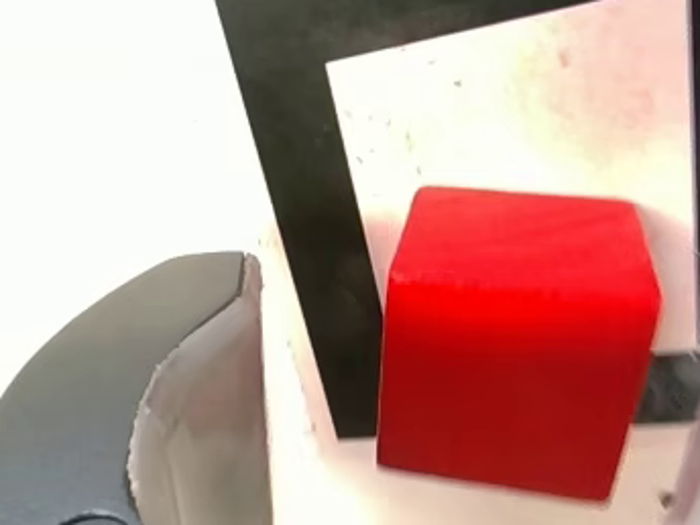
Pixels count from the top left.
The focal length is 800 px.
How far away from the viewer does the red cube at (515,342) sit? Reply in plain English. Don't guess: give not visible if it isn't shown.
It's about 125 mm away.

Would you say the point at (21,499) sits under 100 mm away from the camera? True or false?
True.

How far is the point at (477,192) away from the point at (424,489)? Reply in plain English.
That's roughly 79 mm.

